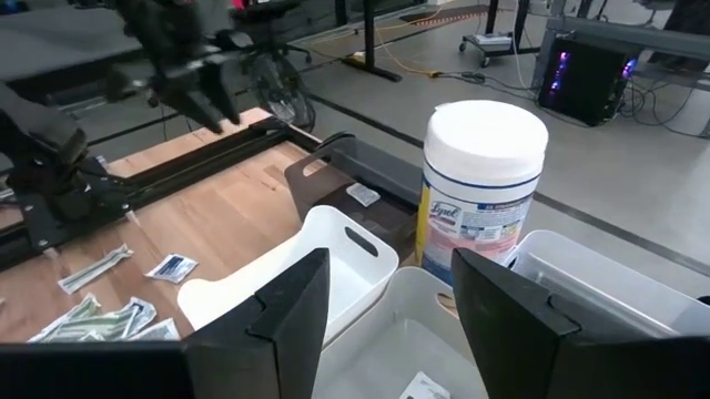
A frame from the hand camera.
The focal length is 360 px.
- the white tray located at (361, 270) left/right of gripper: left
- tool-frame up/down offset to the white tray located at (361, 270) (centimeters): down: 18.8
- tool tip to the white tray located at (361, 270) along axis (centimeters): 29.7
